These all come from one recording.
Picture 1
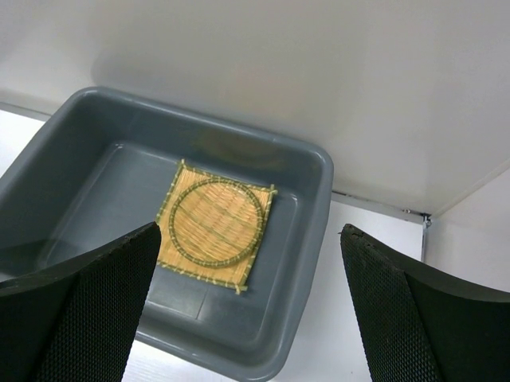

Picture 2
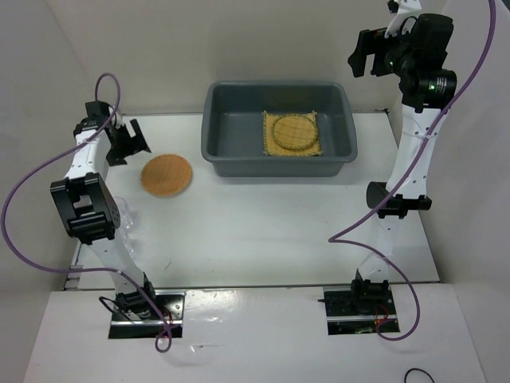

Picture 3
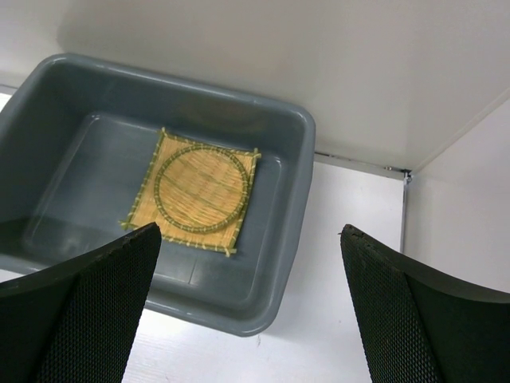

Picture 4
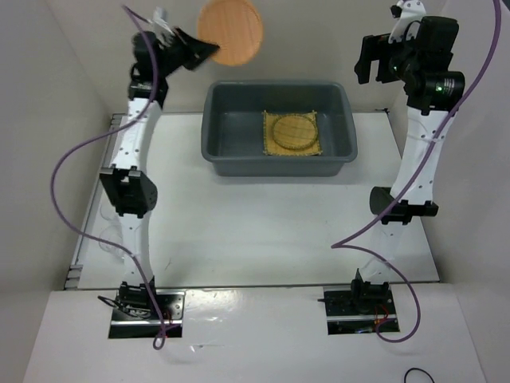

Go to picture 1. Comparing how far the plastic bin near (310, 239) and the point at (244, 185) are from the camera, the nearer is the plastic bin near (310, 239).
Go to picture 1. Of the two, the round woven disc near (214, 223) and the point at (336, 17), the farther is the round woven disc near (214, 223).
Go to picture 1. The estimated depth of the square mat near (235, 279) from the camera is 55.5cm.
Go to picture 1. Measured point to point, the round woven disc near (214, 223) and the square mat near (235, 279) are 11.2cm apart.
